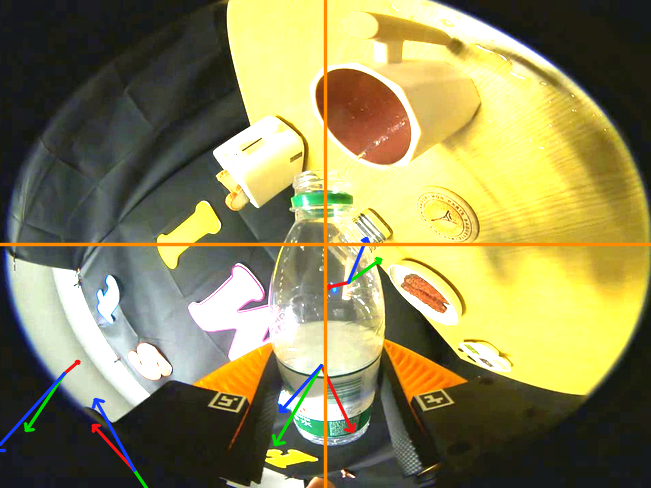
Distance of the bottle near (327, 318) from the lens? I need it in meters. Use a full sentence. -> The camera's distance to the bottle near (327, 318) comes out to 0.092 m.
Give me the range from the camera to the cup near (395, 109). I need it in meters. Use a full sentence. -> Measured from the camera, the cup near (395, 109) is 0.147 m away.
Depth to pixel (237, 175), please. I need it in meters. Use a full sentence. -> In this image, the depth of pixel (237, 175) is roughly 0.373 m.
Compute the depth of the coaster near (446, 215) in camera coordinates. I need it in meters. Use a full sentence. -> The range from the camera to the coaster near (446, 215) is 0.270 m.
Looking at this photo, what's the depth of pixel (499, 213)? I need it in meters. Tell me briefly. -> The z-distance from the camera to pixel (499, 213) is 0.192 m.
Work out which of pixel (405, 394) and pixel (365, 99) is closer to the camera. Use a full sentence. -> From the camera's viewpoint, the closer of pixel (405, 394) and pixel (365, 99) is pixel (405, 394).
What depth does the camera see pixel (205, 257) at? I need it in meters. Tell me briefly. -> Pixel (205, 257) is at a depth of 0.703 m.
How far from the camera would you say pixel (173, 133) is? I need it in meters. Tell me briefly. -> The image puts pixel (173, 133) at a depth of 0.645 m.
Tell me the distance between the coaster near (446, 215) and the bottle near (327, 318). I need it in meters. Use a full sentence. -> The distance of the coaster near (446, 215) from the bottle near (327, 318) is about 0.257 m.
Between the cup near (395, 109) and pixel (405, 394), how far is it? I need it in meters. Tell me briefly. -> From pixel (405, 394) to the cup near (395, 109) it is 0.220 m.
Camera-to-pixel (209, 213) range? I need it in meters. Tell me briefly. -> The depth of pixel (209, 213) is 0.743 m.
